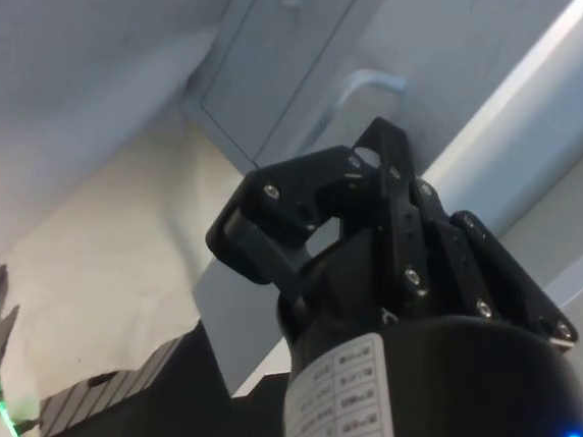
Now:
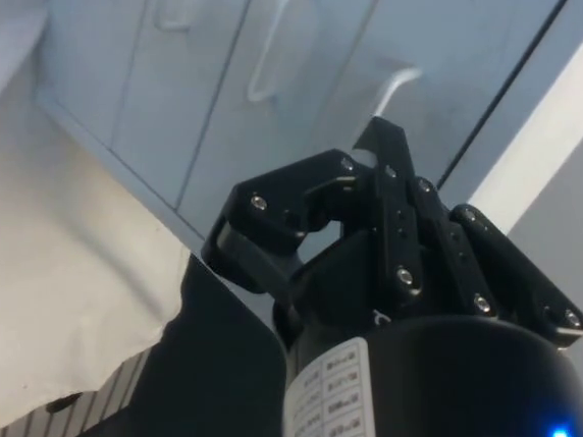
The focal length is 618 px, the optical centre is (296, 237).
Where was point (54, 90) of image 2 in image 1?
[203, 99]
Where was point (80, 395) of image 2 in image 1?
[117, 373]
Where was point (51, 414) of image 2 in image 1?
[89, 387]
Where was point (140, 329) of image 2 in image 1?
[183, 315]
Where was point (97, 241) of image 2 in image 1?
[180, 233]
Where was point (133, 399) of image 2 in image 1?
[154, 382]
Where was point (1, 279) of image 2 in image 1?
[99, 259]
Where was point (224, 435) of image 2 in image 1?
[238, 426]
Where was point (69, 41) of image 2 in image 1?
[232, 60]
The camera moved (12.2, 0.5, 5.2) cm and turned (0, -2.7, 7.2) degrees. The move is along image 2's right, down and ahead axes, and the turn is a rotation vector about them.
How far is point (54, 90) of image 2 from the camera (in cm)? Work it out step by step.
Same point in image 1: (203, 99)
Lens distortion: small
With the camera's turn undone = (203, 99) rotated by (0, 2.7, -7.2) degrees = (216, 111)
Parallax in x = 216 − 54 = 162 px
Pixels from centre = 216 − 296 = -80 px
Depth = (focal length × move right − pixels from centre × move ahead) ÷ parallax = (618 × 12.2 − (-80) × 5.2) ÷ 162 = (7539.6 − (-416)) ÷ 162 = 7955.6 ÷ 162 = 49.1 cm
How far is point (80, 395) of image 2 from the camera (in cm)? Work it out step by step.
Same point in image 1: (117, 373)
Lens distortion: small
With the camera's turn undone = (117, 373) rotated by (0, 2.7, -7.2) degrees = (166, 391)
Parallax in x = 166 − 80 = 86 px
Pixels from centre = 166 − 296 = -130 px
Depth = (focal length × move right − pixels from centre × move ahead) ÷ parallax = (618 × 12.2 − (-130) × 5.2) ÷ 86 = (7539.6 − (-676)) ÷ 86 = 8215.6 ÷ 86 = 95.5 cm
